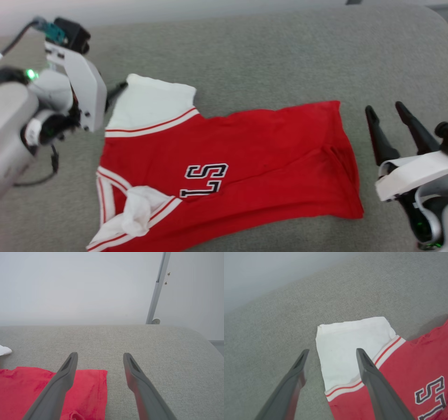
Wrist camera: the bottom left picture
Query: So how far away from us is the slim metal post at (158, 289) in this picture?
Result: 0.546 meters
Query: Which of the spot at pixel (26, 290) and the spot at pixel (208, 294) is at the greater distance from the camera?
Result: the spot at pixel (208, 294)
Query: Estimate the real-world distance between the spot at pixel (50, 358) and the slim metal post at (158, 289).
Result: 0.528 meters
